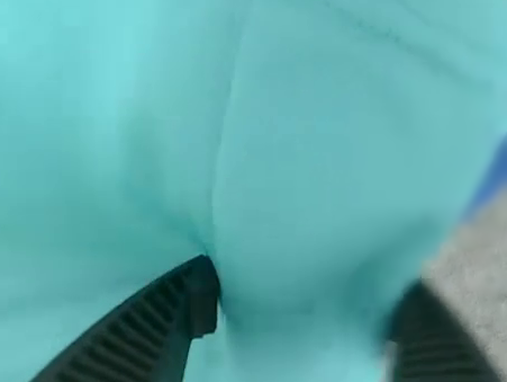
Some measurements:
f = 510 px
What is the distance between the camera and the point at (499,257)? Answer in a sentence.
That's 22.8 cm.
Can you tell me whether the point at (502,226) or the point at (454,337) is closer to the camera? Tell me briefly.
Closer: the point at (454,337)
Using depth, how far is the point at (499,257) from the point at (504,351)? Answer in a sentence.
My estimate is 4.7 cm.
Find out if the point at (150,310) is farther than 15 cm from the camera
Nope
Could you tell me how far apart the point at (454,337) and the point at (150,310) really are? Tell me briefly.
Best guess: 6.3 cm.
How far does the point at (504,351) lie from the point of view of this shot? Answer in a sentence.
I'd estimate 23.9 cm.
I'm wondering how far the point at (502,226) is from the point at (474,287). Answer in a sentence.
I'd say 3.0 cm.
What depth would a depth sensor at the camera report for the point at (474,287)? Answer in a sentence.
It's roughly 23.0 cm from the lens.
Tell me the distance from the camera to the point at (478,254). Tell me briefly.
About 22.7 cm.
